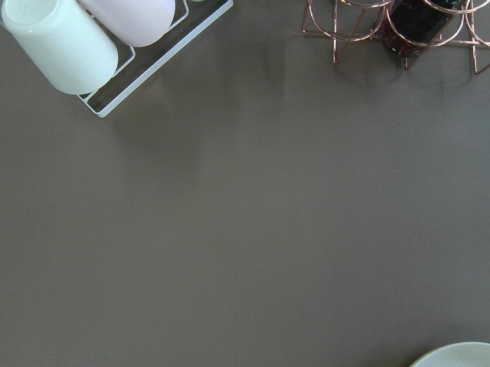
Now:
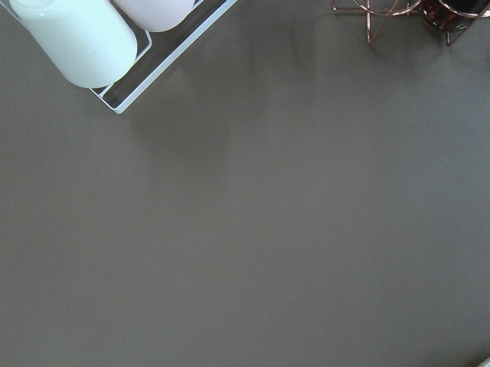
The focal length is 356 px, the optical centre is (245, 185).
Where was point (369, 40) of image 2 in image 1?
[334, 62]
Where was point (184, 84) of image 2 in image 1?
[164, 93]
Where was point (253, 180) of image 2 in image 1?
[222, 184]
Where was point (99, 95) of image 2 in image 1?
[84, 100]
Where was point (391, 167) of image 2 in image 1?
[348, 177]
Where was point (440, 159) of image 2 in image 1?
[393, 172]
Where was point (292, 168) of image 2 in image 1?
[258, 175]
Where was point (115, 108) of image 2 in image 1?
[98, 113]
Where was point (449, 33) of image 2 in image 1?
[407, 58]
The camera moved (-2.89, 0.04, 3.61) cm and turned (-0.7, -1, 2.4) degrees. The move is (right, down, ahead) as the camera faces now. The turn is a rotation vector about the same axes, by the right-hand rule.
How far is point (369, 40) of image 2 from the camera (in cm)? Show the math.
Match in image 1: (334, 62)
Lens distortion: small
Without the rotation = (334, 62) rotated by (0.7, 1, -2.4) degrees = (336, 53)
Shift in x = 336 - 369 = -33 px
Pixels from centre = 336 - 245 = 91 px
Depth = (focal length * move right - pixels from centre * move ahead) / shift = (356 * (-2.89) - 91 * 3.61) / (-33) = (-1028.84 - 328.51) / (-33) = -1357.35 / (-33) = 41.1 cm
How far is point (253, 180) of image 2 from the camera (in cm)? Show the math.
Match in image 1: (222, 184)
Lens distortion: small
Without the rotation = (222, 184) rotated by (0.7, 1, -2.4) degrees = (228, 180)
Shift in x = 228 - 253 = -25 px
Pixels from centre = 228 - 245 = -17 px
Depth = (focal length * move right - pixels from centre * move ahead) / shift = (356 * (-2.89) - (-17) * 3.61) / (-25) = (-1028.84 - (-61.37)) / (-25) = -967.47 / (-25) = 38.7 cm
